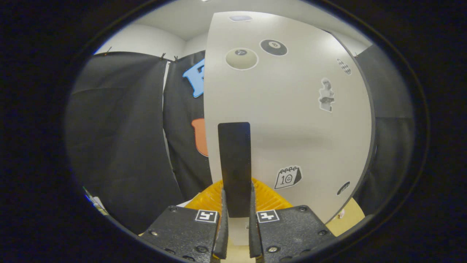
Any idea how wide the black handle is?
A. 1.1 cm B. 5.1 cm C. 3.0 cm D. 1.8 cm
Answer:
C
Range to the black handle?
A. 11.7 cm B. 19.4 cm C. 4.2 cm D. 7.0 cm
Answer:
A
